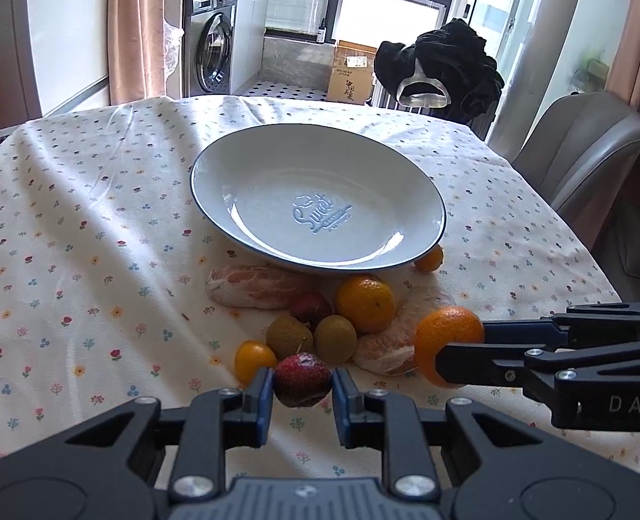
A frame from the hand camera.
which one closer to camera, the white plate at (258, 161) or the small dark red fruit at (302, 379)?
small dark red fruit
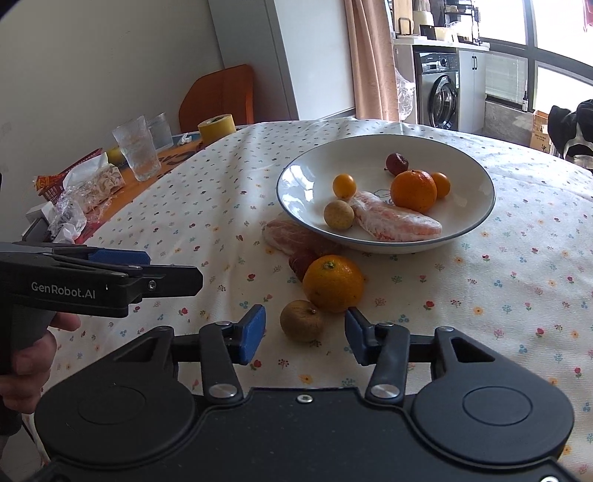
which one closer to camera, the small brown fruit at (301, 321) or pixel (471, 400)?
pixel (471, 400)
